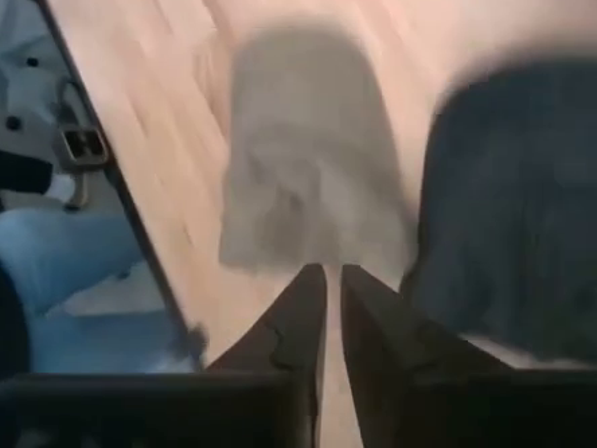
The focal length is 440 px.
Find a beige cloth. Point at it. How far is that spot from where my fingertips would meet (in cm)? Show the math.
Where the fingertips would meet: at (334, 283), depth ≈ 10.9 cm
Beige cloth: at (315, 211), depth ≈ 30.0 cm
Forward = object depth − fingertip depth = 30.0 − 10.9 = 19.1 cm
Right of the fingertips ≈ 0.5 cm
Down from the fingertips ≈ -1.6 cm
Distance = √(forward² + right² + down²) = √(19.1² + 0.5² + (-1.6)²) = 19.2 cm
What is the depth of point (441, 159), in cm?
30.6
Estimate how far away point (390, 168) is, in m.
0.338
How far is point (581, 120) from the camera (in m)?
0.245
